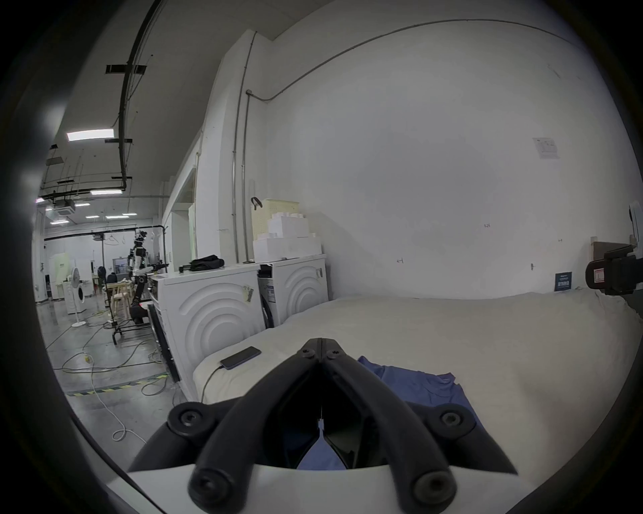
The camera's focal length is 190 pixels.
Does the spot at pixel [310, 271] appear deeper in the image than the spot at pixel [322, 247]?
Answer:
no
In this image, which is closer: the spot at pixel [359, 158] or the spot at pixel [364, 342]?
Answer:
the spot at pixel [364, 342]
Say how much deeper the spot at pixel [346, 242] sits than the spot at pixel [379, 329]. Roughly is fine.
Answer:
0.8 m
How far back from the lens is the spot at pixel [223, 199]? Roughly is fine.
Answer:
1.7 m
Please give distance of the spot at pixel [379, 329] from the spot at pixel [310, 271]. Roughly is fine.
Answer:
0.7 m
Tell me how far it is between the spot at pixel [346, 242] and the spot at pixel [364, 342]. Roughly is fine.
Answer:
1.0 m
